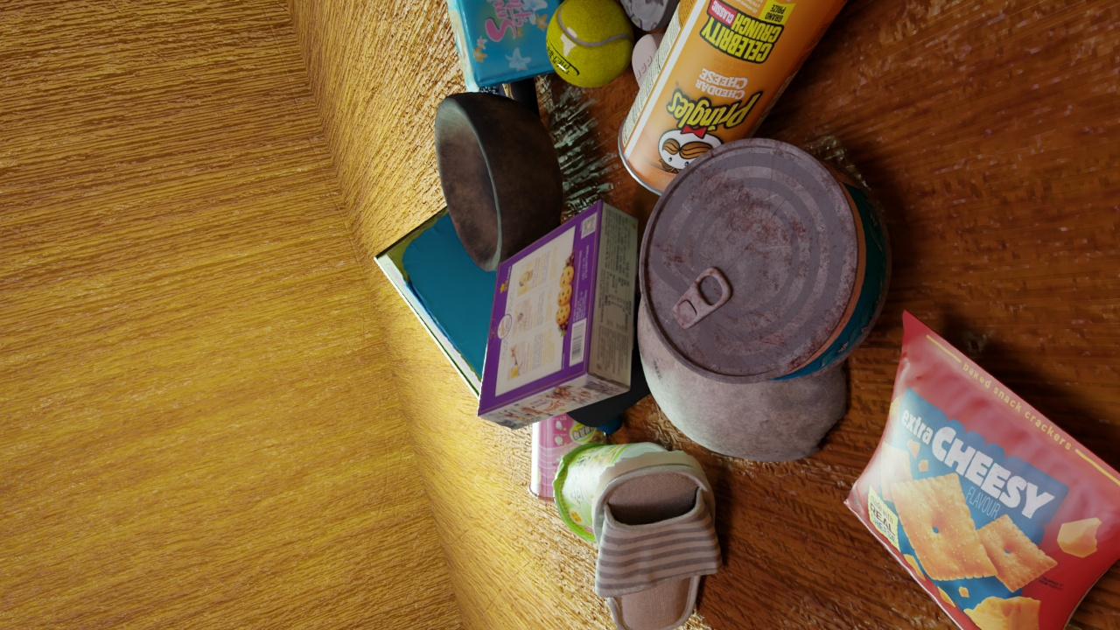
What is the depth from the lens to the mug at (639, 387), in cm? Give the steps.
Opposite edges: (638, 298), (570, 416)
True size across the view: about 11.4 cm
Size in the image = sqrt((638 - 570)^2 + (416 - 298)^2) = 136 px
Focal length: about 800 px
Depth = focal length * true size / size in the image = 800 * 11.4 / 136 = 67.1 cm
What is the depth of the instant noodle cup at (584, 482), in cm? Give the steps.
Opposite edges: (654, 443), (577, 536)
True size across the view: about 11.5 cm
Size in the image = sqrt((654 - 577)^2 + (536 - 443)^2) = 121 px
Depth = focal length * true size / size in the image = 800 * 11.5 / 121 = 76.0 cm
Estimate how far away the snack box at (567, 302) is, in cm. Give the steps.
Opposite edges: (579, 213), (564, 413)
True size across the view: about 15.7 cm
Size in the image = sqrt((579 - 564)^2 + (413 - 213)^2) = 201 px
Depth = focal length * true size / size in the image = 800 * 15.7 / 201 = 62.5 cm
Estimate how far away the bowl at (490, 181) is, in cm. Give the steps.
Opposite edges: (452, 95), (496, 269)
True size across the view: about 16.6 cm
Size in the image = sqrt((496 - 452)^2 + (269 - 95)^2) = 179 px
Depth = focal length * true size / size in the image = 800 * 16.6 / 179 = 74.2 cm
